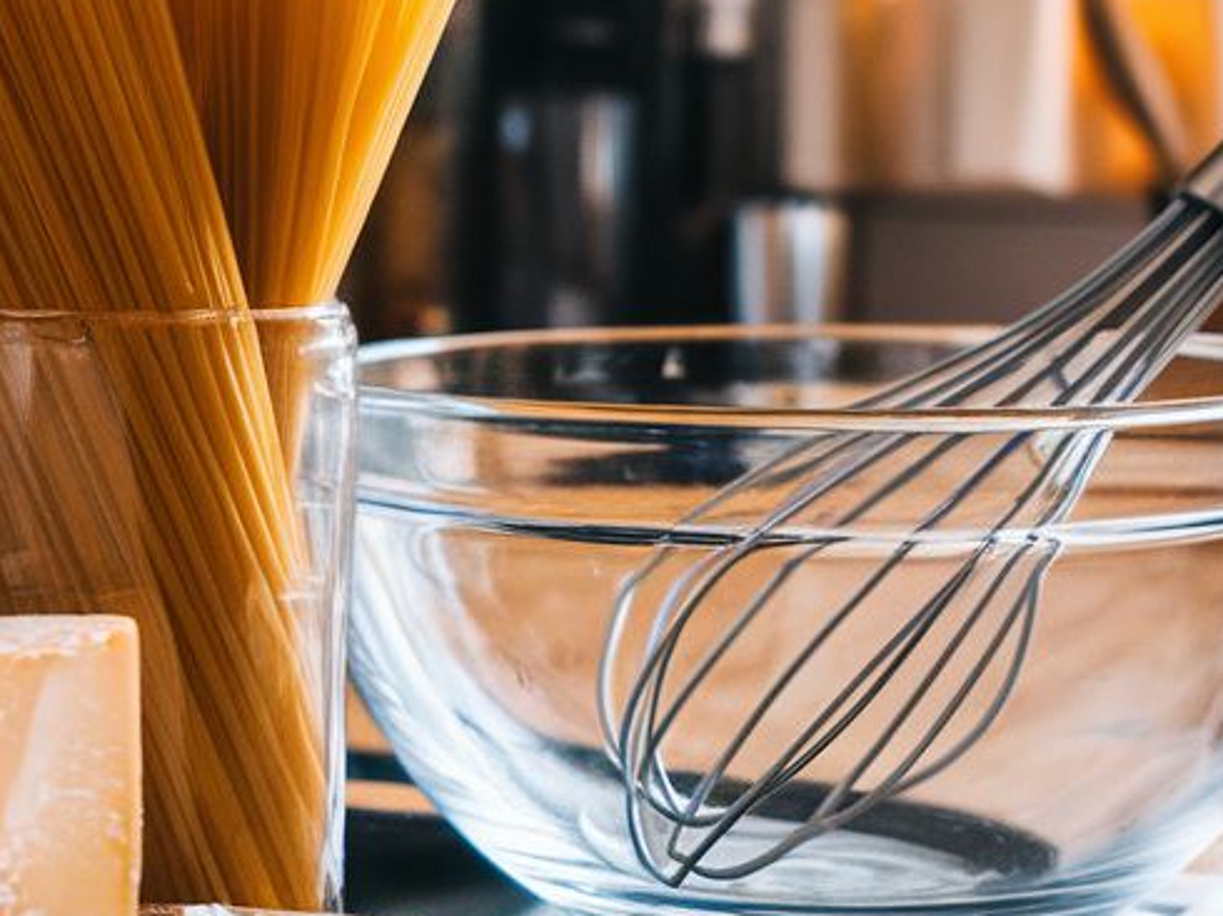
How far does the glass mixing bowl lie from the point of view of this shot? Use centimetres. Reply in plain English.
Looks like 96.5 centimetres.
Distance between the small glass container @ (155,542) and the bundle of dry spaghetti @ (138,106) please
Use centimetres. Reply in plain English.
Somewhere around 8.6 centimetres.
